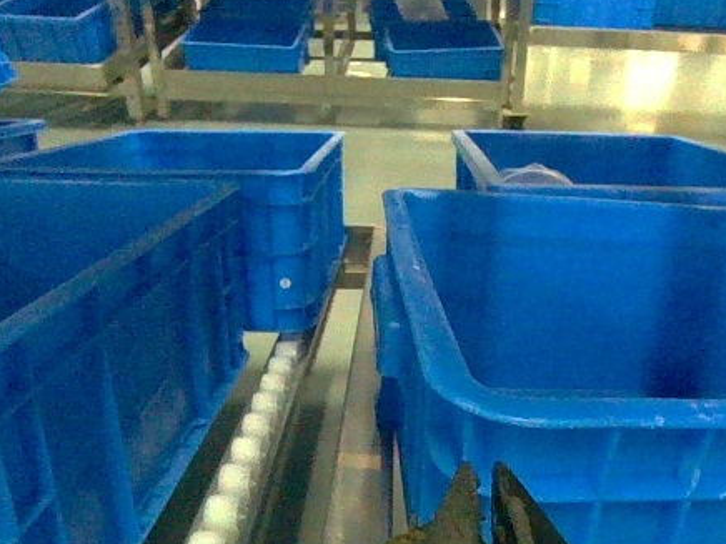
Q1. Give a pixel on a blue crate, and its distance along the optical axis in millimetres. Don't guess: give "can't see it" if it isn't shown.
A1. (29, 425), 282 millimetres

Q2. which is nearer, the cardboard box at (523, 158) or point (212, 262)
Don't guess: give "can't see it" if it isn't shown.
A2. can't see it

